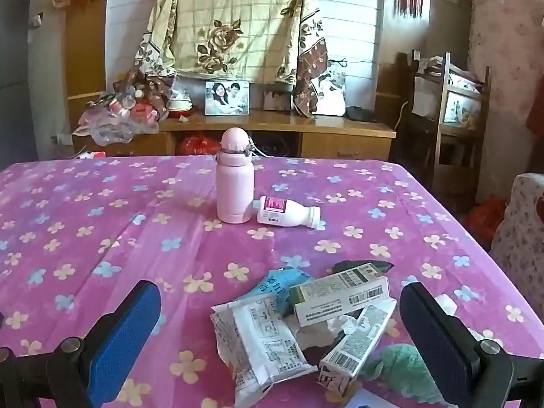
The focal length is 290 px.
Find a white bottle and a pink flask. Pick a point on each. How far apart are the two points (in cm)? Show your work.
White bottle: pixel (277, 212), depth ≈ 50.3 cm
Pink flask: pixel (236, 172), depth ≈ 48.3 cm
Difference in the image plane ≈ 9.8 cm
Depth difference = 50.3 − 48.3 = 2.0 cm
Distance = √(difference in the image plane² + depth difference²) = √(9.8² + 2.0²) = 10.0 cm
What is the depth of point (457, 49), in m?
1.568
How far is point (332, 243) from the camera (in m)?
0.491
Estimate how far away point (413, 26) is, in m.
1.508
